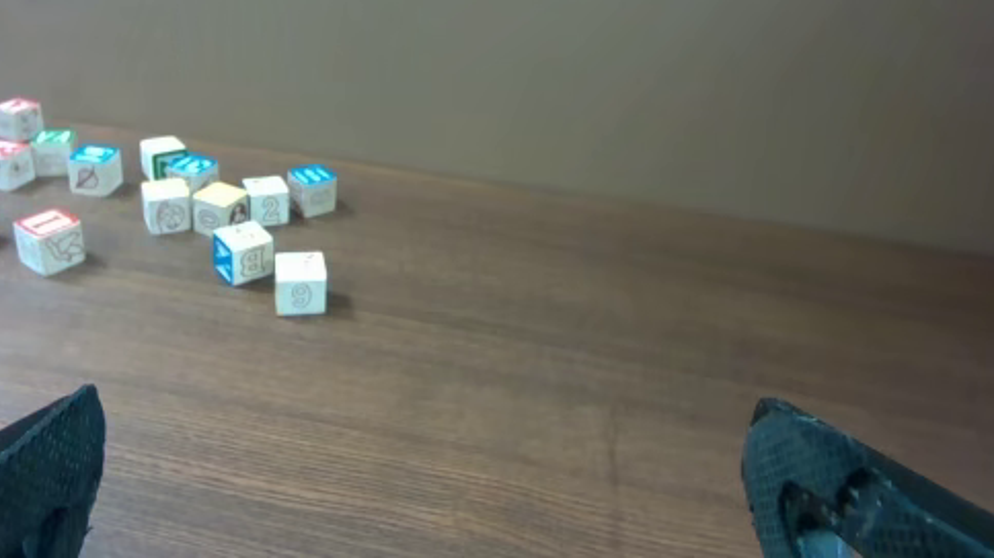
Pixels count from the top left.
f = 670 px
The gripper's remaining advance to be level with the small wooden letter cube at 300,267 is 29 cm.
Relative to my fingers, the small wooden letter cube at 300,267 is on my left.
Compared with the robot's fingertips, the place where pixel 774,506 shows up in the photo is lower.
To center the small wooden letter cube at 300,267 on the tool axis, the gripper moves 8 cm to the left and 15 cm down.
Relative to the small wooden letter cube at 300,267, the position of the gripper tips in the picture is lower.
